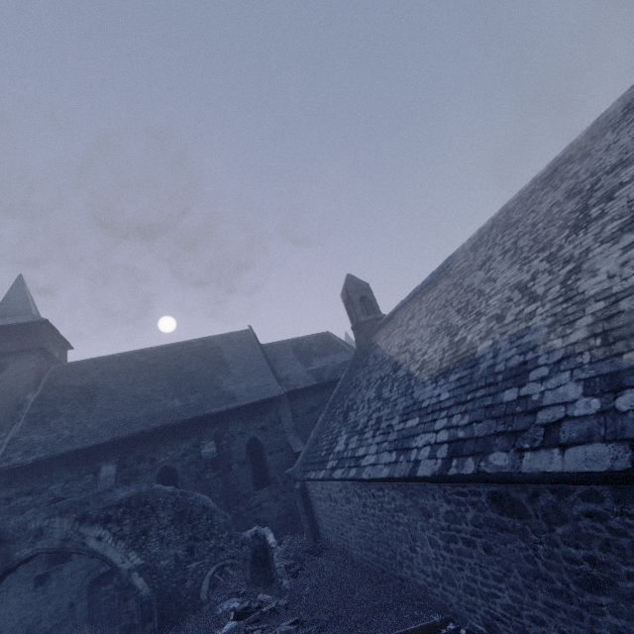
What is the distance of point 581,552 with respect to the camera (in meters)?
3.78

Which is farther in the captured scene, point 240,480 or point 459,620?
point 240,480

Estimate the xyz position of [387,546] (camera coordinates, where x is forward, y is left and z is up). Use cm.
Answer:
(820, -183, -593)

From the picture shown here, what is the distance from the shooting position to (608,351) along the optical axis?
3986mm

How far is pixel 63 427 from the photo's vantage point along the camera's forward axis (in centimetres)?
1562

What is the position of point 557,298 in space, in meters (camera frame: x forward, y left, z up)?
(5.42, -4.11, 0.31)

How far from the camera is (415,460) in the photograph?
6578 millimetres

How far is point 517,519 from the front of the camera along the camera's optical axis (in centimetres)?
451

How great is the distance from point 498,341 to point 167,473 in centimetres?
1617

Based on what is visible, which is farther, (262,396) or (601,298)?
(262,396)

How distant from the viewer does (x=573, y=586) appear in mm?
3934

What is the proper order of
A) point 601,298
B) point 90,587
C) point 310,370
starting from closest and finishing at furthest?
1. point 601,298
2. point 90,587
3. point 310,370

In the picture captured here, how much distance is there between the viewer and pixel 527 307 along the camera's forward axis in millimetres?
6051

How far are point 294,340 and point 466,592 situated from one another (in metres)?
19.6

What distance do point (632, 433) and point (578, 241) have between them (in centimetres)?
405

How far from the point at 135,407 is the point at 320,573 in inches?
491

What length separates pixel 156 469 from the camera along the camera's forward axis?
50.2ft

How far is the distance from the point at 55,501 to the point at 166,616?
318 inches

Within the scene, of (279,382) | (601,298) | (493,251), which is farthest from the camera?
(279,382)

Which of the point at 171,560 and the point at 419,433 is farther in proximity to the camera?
the point at 171,560

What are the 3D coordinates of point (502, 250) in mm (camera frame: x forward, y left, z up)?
(8789, -5150, 1854)

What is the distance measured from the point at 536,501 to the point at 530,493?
101 mm

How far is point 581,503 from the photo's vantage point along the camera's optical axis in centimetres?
368
